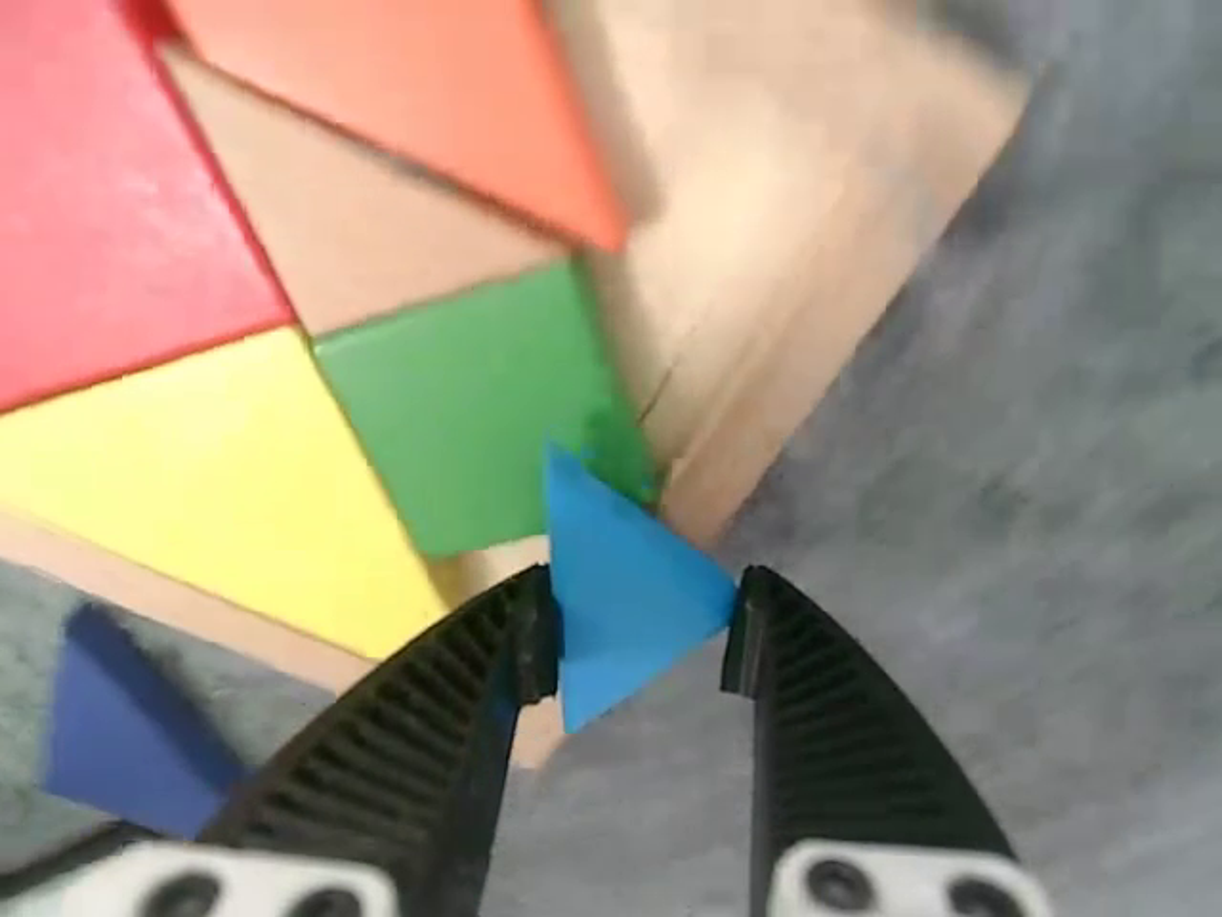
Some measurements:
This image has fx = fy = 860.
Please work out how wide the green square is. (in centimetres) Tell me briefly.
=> Width-wise, the green square comes in at 3.6 cm.
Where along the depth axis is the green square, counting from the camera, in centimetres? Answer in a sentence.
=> From where the picture was taken, the green square is about 11.2 cm away.
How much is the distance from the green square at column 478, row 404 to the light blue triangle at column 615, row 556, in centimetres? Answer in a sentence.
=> A straight line from the green square to the light blue triangle would be 2.7 cm long.
